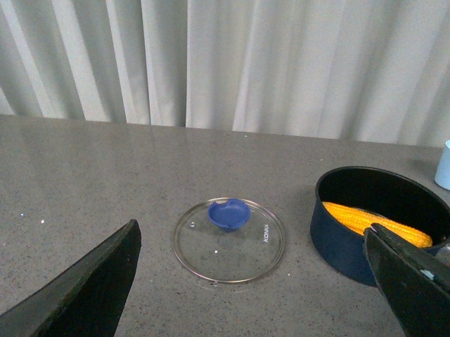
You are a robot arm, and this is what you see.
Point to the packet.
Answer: No packet in this image.
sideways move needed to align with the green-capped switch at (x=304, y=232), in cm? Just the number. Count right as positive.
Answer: Not in this picture.
